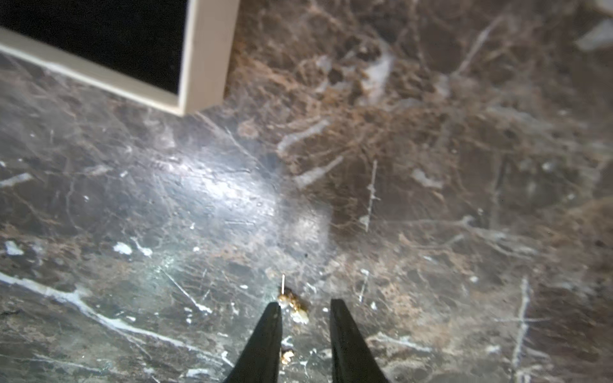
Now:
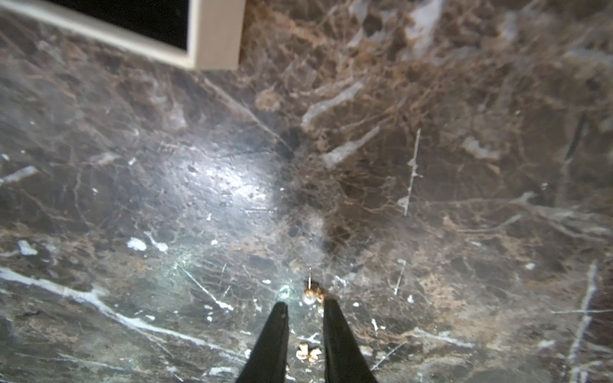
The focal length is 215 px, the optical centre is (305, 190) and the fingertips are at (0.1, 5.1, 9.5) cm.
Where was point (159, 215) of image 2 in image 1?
[146, 222]
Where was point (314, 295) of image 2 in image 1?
[286, 300]
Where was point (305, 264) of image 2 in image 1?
[279, 271]
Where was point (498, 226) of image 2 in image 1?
[445, 244]
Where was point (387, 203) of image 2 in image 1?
[351, 220]
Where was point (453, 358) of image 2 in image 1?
[413, 361]
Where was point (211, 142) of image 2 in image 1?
[197, 161]
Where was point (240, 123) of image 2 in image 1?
[224, 146]
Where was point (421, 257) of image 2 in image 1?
[381, 268]
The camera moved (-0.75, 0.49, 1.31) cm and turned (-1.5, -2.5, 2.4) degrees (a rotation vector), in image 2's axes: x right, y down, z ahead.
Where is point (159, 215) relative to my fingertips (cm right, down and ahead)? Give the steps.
Same point in image 1: (146, 222)
Lens distortion: small
Corrected for the turn = (146, 222) rotated by (1.5, 2.5, -2.4) degrees = (162, 222)
Shift in y = 222 − 215 = 7 px, too small to triangulate
Depth by eye ≈ 10.0 cm
Right of the camera = (x − centre x) × depth / focal length = (159 − 305) × 10.0 / 215 = -6.8 cm
Down from the camera = (y − centre y) × depth / focal length = (215 − 190) × 10.0 / 215 = 1.2 cm
Offset = (right, down, depth) − fingertips = (-6.8, 1.2, 10.0) − (0.1, 5.1, 9.5) = (-6.9, -3.9, 0.5) cm
Is that point where the fingertips would close? no
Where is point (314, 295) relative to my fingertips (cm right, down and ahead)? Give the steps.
Same point in image 1: (286, 300)
Lens distortion: small
Corrected for the turn = (286, 300) rotated by (1.5, 2.5, -2.4) degrees = (300, 293)
Shift in x = 300 − 314 = -14 px
Pixels from centre = 300 − 305 = -5 px
Depth = (focal length × move right − pixels from centre × move ahead) / shift = (215 × (-0.75) − (-5) × 1.31) / (-14) = (-161.25 − (-6.55)) / (-14) = -154.7 / (-14) = 11.0 cm
Right of the camera ≈ 0.5 cm
Down from the camera ≈ 5.0 cm
Offset = (right, down, depth) − fingertips = (0.5, 5.0, 11.0) − (0.1, 5.1, 9.5) = (0.4, -0.1, 1.5) cm
Is that point where the fingertips would close? maybe
